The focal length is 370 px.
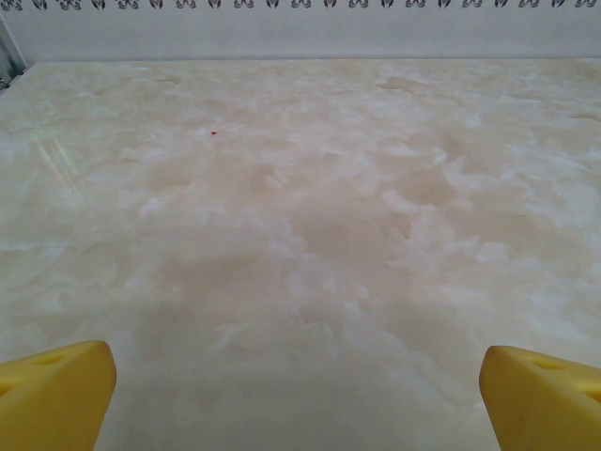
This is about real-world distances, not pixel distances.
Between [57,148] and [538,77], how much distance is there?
1.411 feet

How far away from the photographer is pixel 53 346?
0.558ft

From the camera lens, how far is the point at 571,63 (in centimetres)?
37.2

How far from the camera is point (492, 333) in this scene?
0.174 m

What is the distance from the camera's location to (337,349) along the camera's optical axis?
16.9 centimetres

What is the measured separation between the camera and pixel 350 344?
170 millimetres

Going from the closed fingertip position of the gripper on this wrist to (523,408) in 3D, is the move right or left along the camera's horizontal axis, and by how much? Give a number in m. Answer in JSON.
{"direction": "right", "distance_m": 0.048}

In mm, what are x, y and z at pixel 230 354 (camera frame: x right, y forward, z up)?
(-29, 167, -57)

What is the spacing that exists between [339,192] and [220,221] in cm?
7.9

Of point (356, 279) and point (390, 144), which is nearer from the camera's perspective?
point (356, 279)

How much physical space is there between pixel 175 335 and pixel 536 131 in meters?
0.303

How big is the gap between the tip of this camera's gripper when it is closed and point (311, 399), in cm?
7.1

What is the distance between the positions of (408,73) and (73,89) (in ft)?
1.039

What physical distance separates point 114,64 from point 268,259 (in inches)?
12.02

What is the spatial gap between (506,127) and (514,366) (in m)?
0.269

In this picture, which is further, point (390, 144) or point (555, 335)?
point (390, 144)

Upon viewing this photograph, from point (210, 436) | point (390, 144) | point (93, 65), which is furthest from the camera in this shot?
point (93, 65)

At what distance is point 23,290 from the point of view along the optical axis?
0.627ft

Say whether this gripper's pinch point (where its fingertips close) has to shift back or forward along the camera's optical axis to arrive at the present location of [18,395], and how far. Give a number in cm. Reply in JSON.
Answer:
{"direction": "back", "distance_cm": 2.8}

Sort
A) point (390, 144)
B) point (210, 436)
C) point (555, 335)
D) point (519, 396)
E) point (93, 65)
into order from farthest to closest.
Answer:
1. point (93, 65)
2. point (390, 144)
3. point (555, 335)
4. point (210, 436)
5. point (519, 396)

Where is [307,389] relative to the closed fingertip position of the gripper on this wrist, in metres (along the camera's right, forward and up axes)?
(0.005, 0.063, -0.034)

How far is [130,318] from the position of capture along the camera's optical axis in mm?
179

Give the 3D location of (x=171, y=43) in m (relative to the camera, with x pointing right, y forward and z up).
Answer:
(-0.136, 0.407, 0.205)

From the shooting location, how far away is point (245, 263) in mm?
202

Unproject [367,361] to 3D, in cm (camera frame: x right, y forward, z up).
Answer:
(3.3, 16.5, -5.9)

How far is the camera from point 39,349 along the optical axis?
169 millimetres

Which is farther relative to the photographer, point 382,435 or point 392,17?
point 392,17
